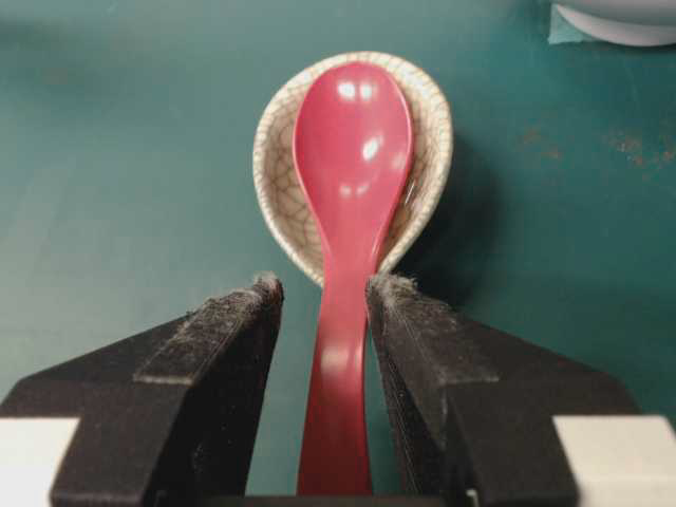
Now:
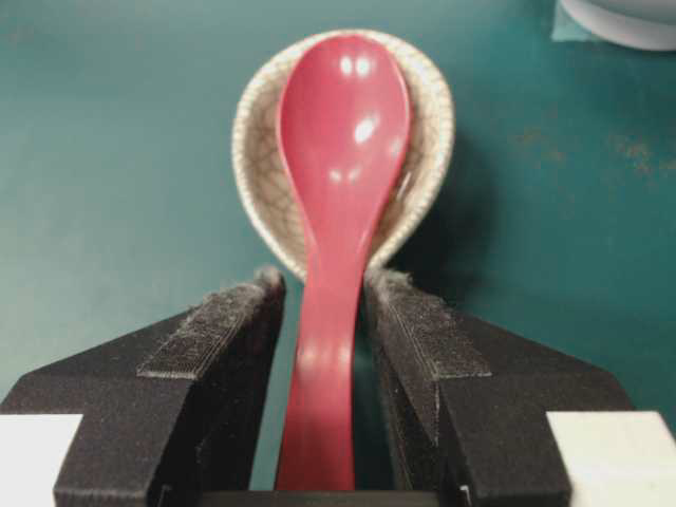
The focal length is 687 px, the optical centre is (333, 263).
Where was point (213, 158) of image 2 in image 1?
[238, 178]
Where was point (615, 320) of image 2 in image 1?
[611, 306]
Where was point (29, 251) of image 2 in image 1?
[79, 273]
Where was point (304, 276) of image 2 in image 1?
[321, 281]
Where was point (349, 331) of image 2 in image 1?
[360, 333]
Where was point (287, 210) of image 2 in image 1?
[306, 222]
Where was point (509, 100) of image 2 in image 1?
[509, 104]
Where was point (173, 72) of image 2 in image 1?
[198, 99]
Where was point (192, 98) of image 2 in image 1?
[217, 123]
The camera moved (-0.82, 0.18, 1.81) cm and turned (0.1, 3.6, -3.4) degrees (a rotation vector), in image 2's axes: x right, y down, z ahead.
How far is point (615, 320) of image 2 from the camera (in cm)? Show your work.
Same point in image 1: (611, 306)
Lens distortion: small
Corrected for the turn = (611, 306) rotated by (-0.1, -3.6, 3.4) degrees = (559, 321)
Shift in x = 559 − 615 = -56 px
Pixels from centre = 559 − 333 = 226 px
Depth = (focal length × move right − pixels from centre × move ahead) ÷ shift = (687 × (-0.82) − 226 × 1.81) ÷ (-56) = (-563.34 − 409.06) ÷ (-56) = -972.4 ÷ (-56) = 17.4 cm
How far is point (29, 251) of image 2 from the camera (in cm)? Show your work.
Same point in image 1: (79, 273)
Lens distortion: small
Corrected for the turn = (79, 273) rotated by (-0.1, -3.6, 3.4) degrees = (29, 258)
Shift in y = 258 − 251 = 7 px, too small to triangulate
Depth ≈ 20.5 cm
